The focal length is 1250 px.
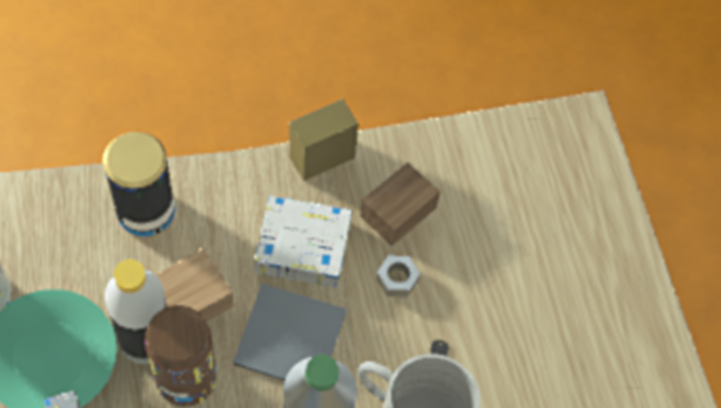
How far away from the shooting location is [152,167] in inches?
49.74

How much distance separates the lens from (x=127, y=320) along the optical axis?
1.19 metres

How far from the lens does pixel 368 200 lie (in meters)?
1.35

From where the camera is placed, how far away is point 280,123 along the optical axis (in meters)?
2.24

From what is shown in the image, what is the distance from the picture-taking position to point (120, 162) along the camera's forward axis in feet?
4.15

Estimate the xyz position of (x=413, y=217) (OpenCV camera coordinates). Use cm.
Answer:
(5.5, 1.5, 135.6)

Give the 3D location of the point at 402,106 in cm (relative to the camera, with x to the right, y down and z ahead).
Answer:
(7.3, -17.4, 226.8)

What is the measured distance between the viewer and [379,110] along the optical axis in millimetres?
2261

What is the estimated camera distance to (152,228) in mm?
1343

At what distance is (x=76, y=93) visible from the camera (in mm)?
2244

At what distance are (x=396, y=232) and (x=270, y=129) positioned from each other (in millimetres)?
919

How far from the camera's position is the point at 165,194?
1305mm

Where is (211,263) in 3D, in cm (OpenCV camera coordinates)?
(-15.6, 6.3, 131.0)
